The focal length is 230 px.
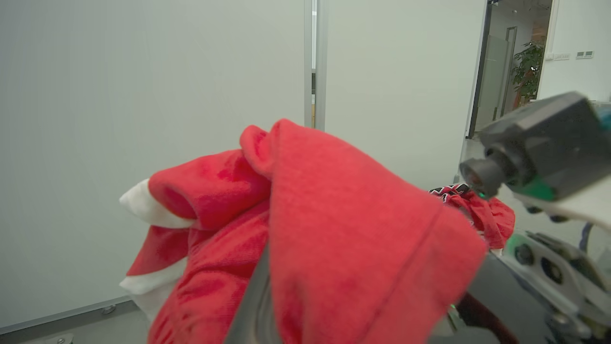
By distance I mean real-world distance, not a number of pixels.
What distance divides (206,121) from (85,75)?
11.31 inches

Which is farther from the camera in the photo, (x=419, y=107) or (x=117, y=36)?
(x=419, y=107)

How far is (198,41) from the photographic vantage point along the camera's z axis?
24.41 inches

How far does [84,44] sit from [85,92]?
0.360 feet

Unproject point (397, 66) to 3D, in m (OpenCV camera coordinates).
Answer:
(0.385, -0.407, 0.979)

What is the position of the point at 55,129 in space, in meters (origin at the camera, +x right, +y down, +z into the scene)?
(-0.590, -0.078, 0.518)

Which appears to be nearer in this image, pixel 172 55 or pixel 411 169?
pixel 172 55

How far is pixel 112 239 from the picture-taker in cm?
62.5

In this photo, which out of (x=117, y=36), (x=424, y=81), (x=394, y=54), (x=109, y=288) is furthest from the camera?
(x=424, y=81)

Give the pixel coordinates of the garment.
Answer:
(334, 229)

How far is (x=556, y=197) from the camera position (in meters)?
0.074

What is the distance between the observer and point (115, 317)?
68.4 centimetres

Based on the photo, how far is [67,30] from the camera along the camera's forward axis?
0.487 metres

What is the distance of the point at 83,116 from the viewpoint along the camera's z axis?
0.539 metres

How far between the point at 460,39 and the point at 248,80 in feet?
3.596

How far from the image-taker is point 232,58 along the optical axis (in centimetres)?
67.2

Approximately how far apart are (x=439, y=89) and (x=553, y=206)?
49.78 inches

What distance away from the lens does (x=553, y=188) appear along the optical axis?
75 millimetres
